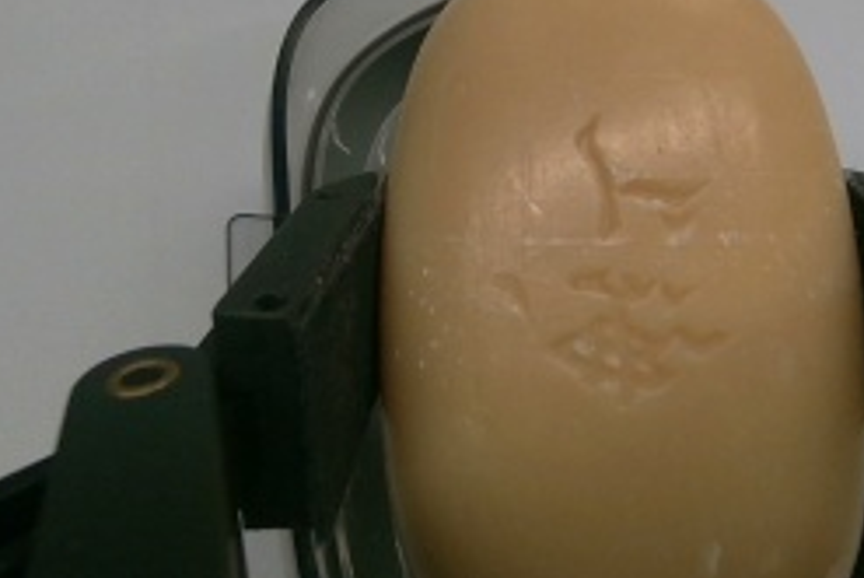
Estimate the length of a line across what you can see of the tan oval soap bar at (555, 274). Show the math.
Actual size ≈ 5.2 cm
Edge pixels: (386, 274), (855, 274)
Apparent size = 855 - 386 = 469 px
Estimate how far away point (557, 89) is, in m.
0.085
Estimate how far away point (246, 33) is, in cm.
19.3
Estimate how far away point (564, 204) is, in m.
0.080
